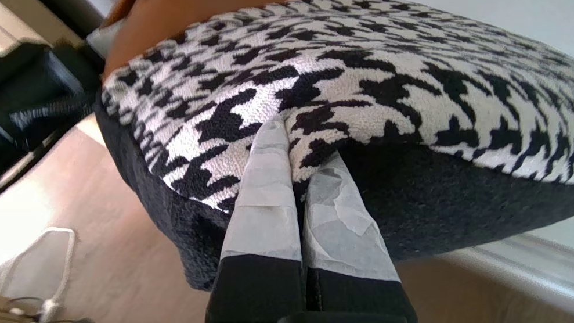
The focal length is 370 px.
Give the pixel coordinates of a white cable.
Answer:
[67, 266]

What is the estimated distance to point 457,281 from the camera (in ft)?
2.919

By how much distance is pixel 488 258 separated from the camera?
842 mm

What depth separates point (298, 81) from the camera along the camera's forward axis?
13.9cm

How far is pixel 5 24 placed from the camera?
550 millimetres

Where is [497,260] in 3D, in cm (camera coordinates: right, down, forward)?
(44.3, 20.9, 83.3)

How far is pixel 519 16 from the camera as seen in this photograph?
0.534m

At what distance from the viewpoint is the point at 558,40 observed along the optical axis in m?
0.497

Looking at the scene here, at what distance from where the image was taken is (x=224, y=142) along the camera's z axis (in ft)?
0.476

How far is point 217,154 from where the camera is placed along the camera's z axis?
14.4 centimetres
